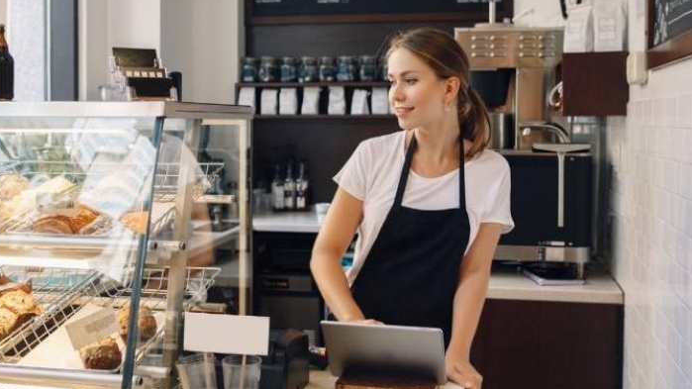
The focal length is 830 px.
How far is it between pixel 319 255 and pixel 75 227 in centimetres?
62

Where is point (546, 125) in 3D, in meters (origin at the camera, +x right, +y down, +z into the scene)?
(0.79, -0.27, 3.26)

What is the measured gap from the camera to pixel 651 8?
237 cm

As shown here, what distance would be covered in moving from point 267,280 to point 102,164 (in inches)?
102

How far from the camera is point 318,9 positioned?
463 cm

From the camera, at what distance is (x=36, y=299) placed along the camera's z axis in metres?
1.86

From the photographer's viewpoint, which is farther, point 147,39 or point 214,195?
point 147,39

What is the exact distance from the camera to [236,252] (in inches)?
80.5

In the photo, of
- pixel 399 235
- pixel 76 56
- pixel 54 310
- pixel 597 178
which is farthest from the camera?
pixel 76 56

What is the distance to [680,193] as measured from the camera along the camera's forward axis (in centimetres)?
205

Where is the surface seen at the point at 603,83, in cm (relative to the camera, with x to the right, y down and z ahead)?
(89, -38, 286)

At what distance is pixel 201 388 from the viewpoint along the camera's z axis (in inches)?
59.6

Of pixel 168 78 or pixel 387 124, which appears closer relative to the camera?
pixel 168 78

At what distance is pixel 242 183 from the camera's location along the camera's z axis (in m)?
1.99

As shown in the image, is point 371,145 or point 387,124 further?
point 387,124

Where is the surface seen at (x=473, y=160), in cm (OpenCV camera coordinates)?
(33, -9, 212)

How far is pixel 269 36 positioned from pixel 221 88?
1.35 ft

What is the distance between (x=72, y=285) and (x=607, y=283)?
197 cm

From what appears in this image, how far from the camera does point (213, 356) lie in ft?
5.02

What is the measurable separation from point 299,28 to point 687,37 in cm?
302

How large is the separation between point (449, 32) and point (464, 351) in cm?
287

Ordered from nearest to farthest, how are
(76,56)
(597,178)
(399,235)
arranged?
(399,235) < (597,178) < (76,56)

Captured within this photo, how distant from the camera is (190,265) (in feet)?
5.77
